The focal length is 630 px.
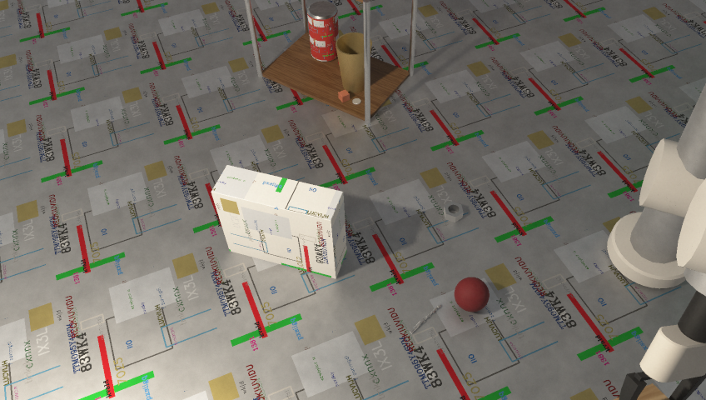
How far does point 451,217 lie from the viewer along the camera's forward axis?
1152 millimetres

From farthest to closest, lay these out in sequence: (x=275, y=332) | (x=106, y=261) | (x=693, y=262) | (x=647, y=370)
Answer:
(x=106, y=261)
(x=275, y=332)
(x=647, y=370)
(x=693, y=262)

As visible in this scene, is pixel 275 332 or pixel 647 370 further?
pixel 275 332

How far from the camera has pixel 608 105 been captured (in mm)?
1345

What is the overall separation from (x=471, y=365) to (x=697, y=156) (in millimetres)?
450

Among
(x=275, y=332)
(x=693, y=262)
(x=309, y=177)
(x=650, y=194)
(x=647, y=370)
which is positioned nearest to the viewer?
(x=693, y=262)

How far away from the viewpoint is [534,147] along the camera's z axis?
1.274m

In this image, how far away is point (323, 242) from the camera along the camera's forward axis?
39.83 inches

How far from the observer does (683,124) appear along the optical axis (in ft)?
4.276

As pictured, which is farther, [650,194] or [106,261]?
[106,261]

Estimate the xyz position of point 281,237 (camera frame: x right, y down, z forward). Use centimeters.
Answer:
(-11.8, 6.1, 104.0)

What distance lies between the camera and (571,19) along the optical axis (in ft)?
5.045

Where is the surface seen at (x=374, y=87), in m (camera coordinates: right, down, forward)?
(0.047, -0.249, 1.390)

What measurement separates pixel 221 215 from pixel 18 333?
1.264ft

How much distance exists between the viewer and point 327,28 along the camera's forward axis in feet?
4.511

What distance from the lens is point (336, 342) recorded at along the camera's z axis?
1016 millimetres

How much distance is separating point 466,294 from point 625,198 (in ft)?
1.333

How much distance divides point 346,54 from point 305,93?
0.150 meters

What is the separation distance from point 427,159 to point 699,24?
0.804m

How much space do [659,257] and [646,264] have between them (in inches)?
0.92

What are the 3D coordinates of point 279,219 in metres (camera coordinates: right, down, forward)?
(-0.117, 0.031, 1.002)

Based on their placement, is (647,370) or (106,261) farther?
(106,261)

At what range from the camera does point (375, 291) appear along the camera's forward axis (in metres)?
1.073
